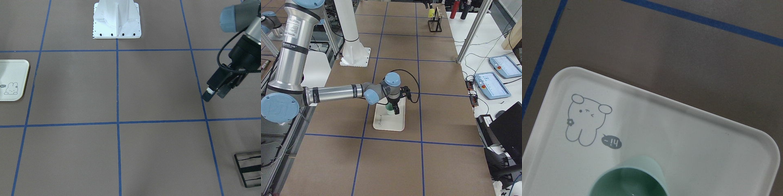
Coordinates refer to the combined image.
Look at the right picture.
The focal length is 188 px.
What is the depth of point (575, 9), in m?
0.27
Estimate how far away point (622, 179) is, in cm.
24.4
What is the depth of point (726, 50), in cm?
25.2
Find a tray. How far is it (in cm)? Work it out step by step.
Pixel: (705, 135)
Opposite edges: (531, 131), (761, 131)
Size in pixels = 761 - 531 = 230 px
True size: about 30.2 cm
Distance from the camera = focal length * true size / size in pixels = 188 * 30.2 / 230 = 24.7 cm
